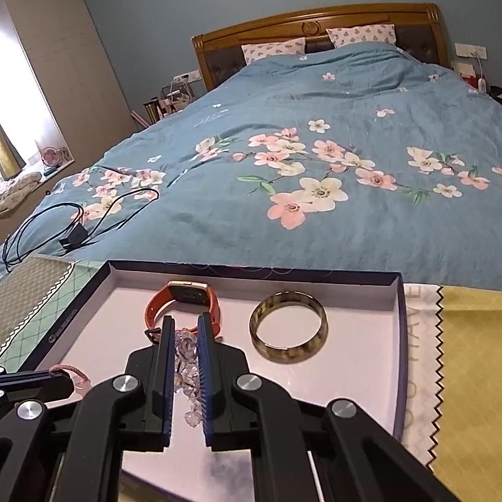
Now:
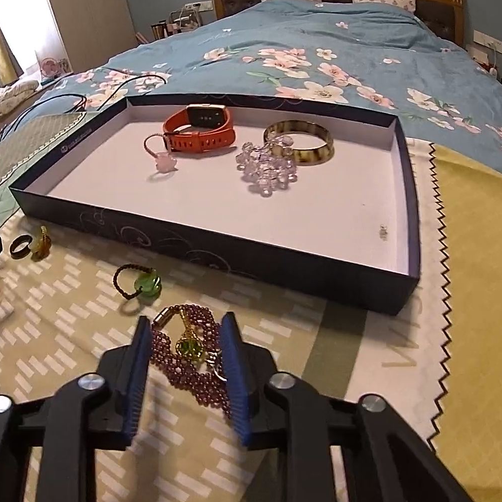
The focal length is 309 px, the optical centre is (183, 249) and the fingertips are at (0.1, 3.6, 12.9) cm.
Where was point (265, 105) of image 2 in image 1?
[251, 275]
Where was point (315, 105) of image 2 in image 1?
[306, 272]
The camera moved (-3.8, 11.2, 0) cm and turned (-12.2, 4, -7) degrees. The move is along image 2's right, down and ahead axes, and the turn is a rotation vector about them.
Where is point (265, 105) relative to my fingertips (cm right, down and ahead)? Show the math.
In image 1: (251, 275)
Lens distortion: too large to triangulate
Depth ≈ 26.7 cm
Right of the camera ≈ 7.9 cm
Down from the camera ≈ -13.9 cm
From the fingertips = (right, down, depth) - fingertips = (7.9, -13.9, 26.7) - (0.1, 3.6, 12.9) = (7.8, -17.5, 13.8) cm
Between the fingers? no
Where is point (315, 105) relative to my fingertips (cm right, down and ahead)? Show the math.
In image 1: (306, 272)
Lens distortion: too large to triangulate
Depth ≈ 24.3 cm
Right of the camera ≈ 12.1 cm
Down from the camera ≈ -13.3 cm
From the fingertips = (right, down, depth) - fingertips = (12.1, -13.3, 24.3) - (0.1, 3.6, 12.9) = (12.0, -16.9, 11.4) cm
Between the fingers? no
